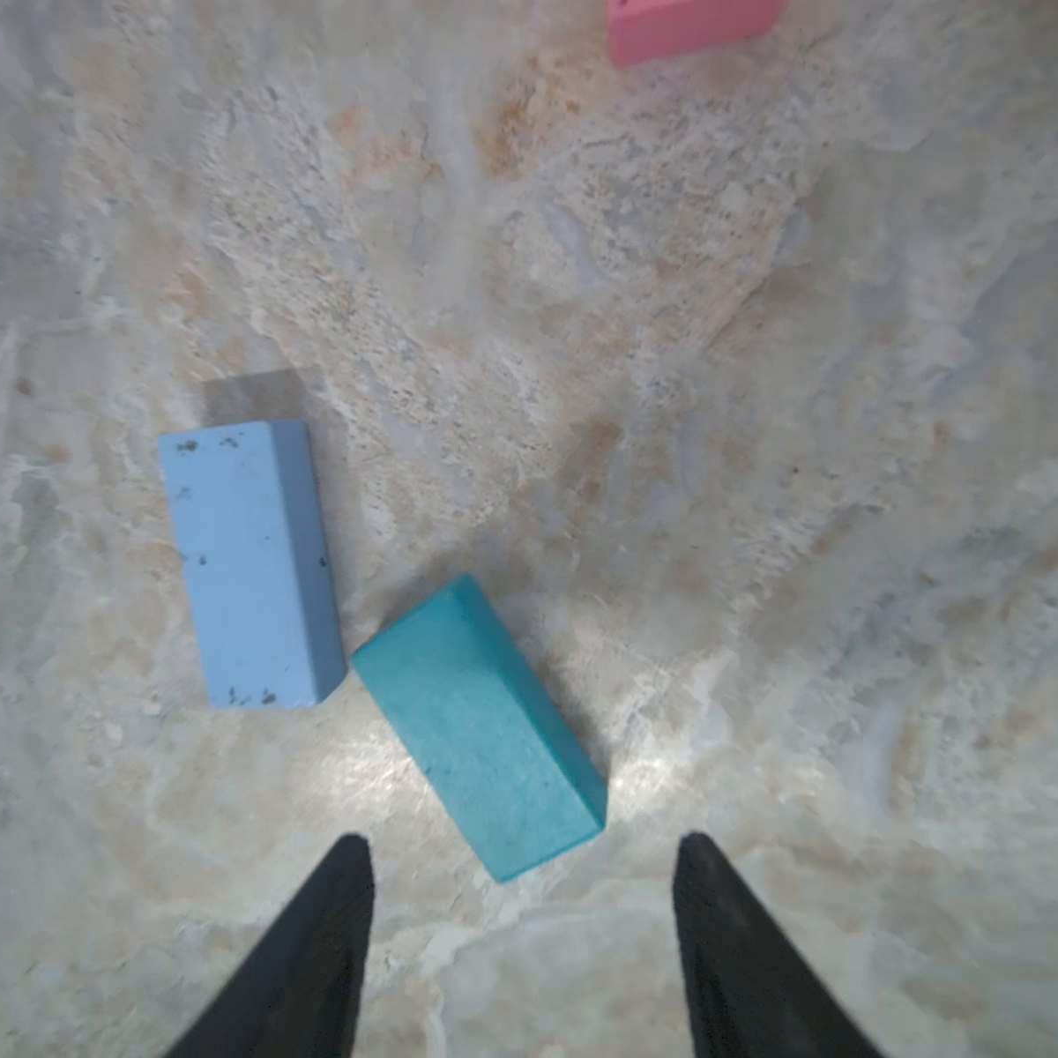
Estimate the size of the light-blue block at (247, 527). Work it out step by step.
Actual span ≈ 5.9 cm
Edge pixels: (230, 426), (277, 705)
Span in the image = sqrt((277 - 230)^2 + (705 - 426)^2) = 283 px
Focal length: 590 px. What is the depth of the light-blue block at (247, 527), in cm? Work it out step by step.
Distance from the camera = focal length * actual span / span in the image = 590 * 5.9 / 283 = 12.3 cm
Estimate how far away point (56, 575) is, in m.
0.16
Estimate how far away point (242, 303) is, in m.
0.14
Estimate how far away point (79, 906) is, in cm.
17.9
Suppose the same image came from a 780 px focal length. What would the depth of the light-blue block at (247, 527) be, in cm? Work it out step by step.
Distance from the camera = focal length * actual span / span in the image = 780 * 5.9 / 283 = 16.3 cm
